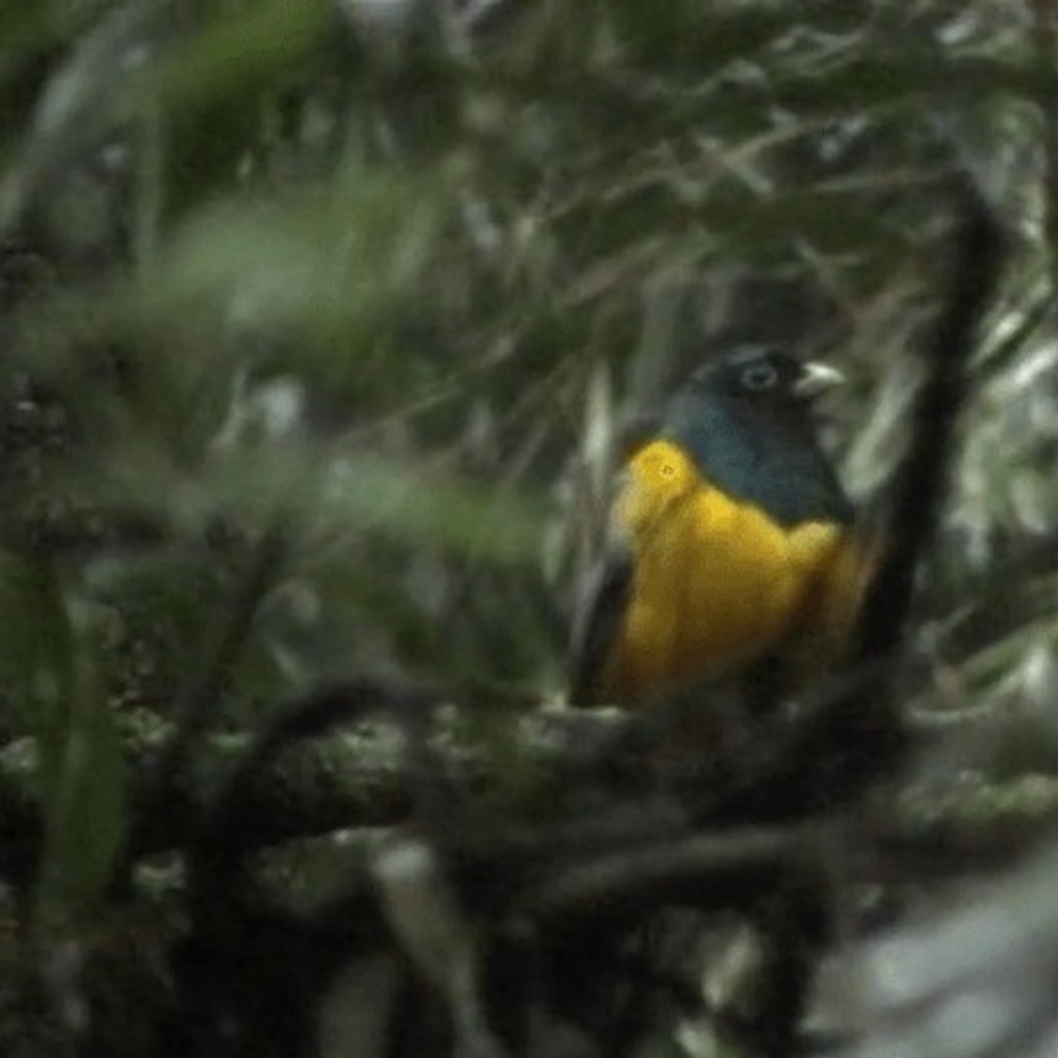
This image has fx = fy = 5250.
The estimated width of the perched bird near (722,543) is 9.2 cm.
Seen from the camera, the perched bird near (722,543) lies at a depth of 186.2 cm.
